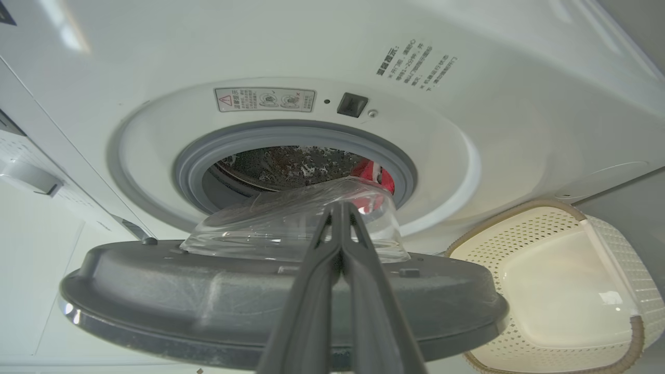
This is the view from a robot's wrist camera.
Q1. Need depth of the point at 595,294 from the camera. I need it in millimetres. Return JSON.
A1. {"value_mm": 332}

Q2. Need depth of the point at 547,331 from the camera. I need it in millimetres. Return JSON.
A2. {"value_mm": 376}

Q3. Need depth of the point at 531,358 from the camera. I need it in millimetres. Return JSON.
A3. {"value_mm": 385}

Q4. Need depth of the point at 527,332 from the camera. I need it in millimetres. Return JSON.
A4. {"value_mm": 403}

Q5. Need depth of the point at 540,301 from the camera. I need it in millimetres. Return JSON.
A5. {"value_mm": 394}

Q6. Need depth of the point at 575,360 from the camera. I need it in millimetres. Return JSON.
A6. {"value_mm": 334}

